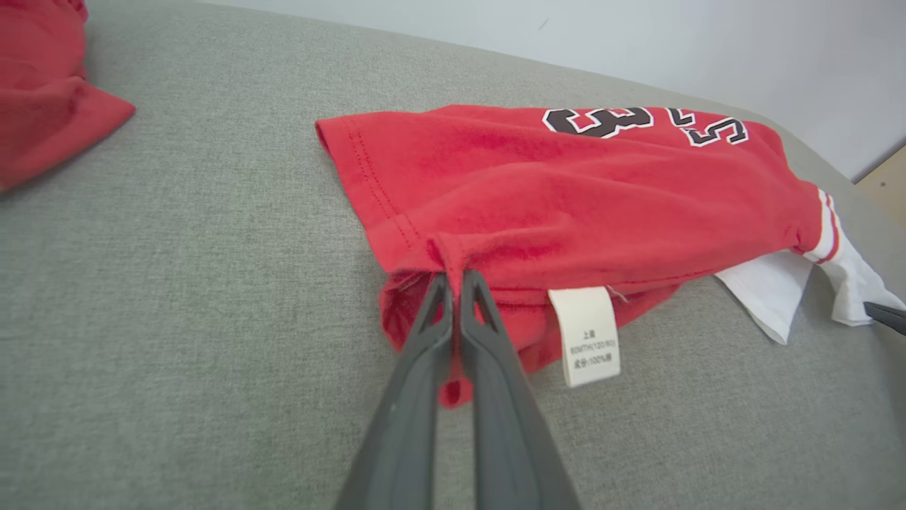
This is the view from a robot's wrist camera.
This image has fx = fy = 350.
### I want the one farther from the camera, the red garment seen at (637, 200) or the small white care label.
the red garment

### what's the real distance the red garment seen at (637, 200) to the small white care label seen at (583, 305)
78 mm

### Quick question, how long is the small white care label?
31 mm

